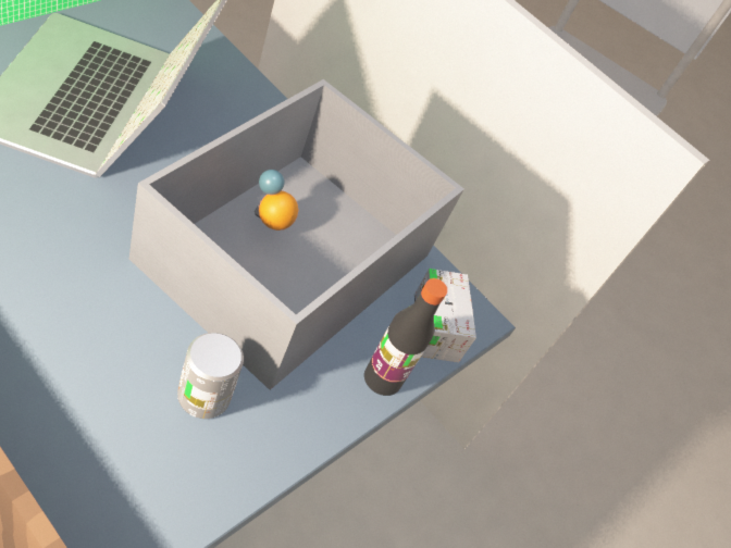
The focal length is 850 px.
How far away from the viewer does the point at (190, 419) sit?
115 cm

Distance from camera to the box @ (450, 318) minus distance to the can @ (210, 375): what is it?
22 cm

The point at (704, 357) vs the point at (454, 309): is the first one farther from the camera?
yes

Need to know the nearer one: the ball @ (271, 182) or the point at (455, 248).
the ball @ (271, 182)

Which of the two, the point at (166, 282) or the laptop @ (82, 92), is further from the camera?
the laptop @ (82, 92)

Quick one: depth of the point at (654, 481)?
234 cm

What is the direct line distance between the point at (166, 282) and the box @ (450, 318)?
43 cm

